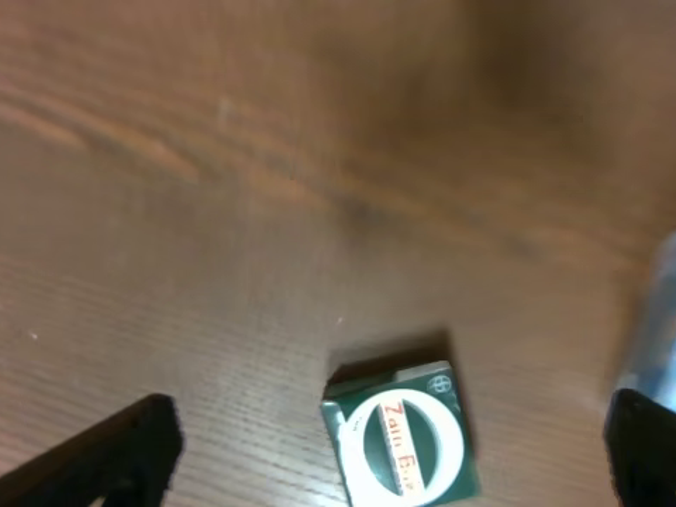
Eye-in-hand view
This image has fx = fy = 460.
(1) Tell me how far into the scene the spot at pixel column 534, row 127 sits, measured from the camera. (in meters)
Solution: 0.224 m.
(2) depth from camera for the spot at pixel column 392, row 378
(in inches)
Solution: 8.4 in.
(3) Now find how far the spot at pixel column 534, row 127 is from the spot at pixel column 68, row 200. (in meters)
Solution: 0.242 m.
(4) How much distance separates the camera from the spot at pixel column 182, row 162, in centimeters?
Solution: 24.2 cm.
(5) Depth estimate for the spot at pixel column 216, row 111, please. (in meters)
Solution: 0.240 m.
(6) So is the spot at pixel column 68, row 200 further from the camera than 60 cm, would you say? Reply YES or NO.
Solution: NO.
